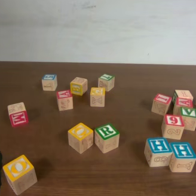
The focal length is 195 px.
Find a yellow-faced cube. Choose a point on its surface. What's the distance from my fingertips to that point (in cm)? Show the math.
Where the fingertips would meet: at (94, 157), depth ≈ 9.5 cm
Yellow-faced cube: at (80, 137), depth ≈ 30.4 cm
Forward = object depth - fingertip depth = 30.4 - 9.5 = 20.9 cm
Right of the fingertips ≈ -2.3 cm
Down from the fingertips ≈ 4.3 cm
Distance = sqrt(forward^2 + right^2 + down^2) = sqrt(20.9^2 + (-2.3)^2 + 4.3^2) = 21.5 cm
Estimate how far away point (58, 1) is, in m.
0.54
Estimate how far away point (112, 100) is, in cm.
44.5
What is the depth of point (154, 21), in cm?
56.1
